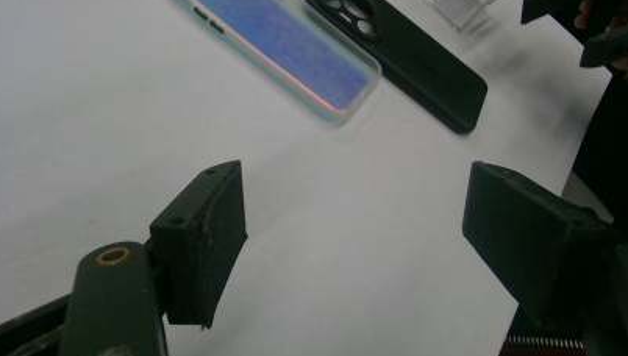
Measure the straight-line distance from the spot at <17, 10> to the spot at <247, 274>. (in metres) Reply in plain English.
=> The distance of the spot at <17, 10> from the spot at <247, 274> is about 0.176 m.
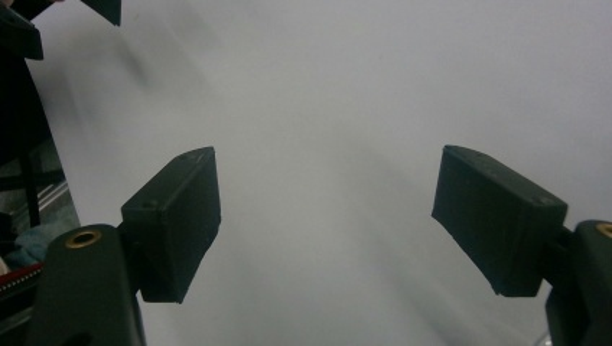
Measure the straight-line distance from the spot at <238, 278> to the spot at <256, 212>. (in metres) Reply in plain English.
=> The distance of the spot at <238, 278> from the spot at <256, 212> is about 0.040 m.
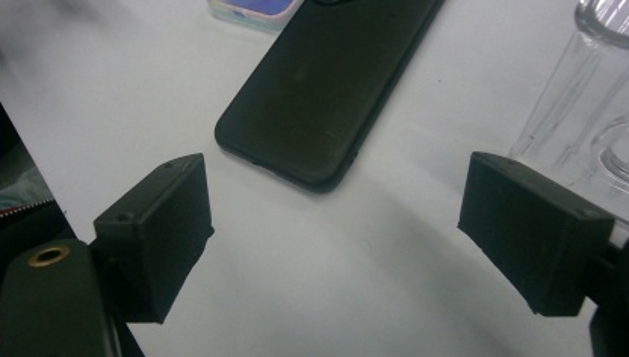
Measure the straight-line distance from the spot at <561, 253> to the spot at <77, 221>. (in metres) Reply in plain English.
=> The distance of the spot at <561, 253> from the spot at <77, 221> is about 0.223 m.
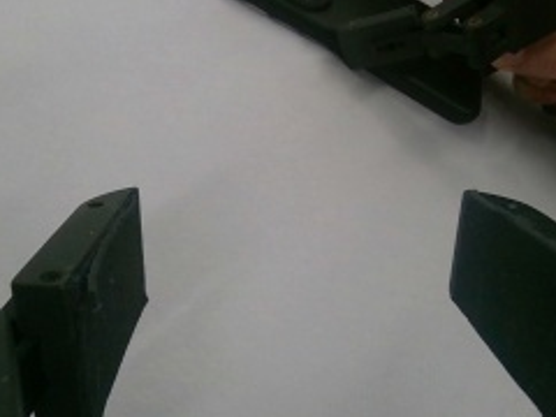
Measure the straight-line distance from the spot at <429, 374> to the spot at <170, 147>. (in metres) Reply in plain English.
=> The distance of the spot at <429, 374> from the spot at <170, 147> is about 0.132 m.
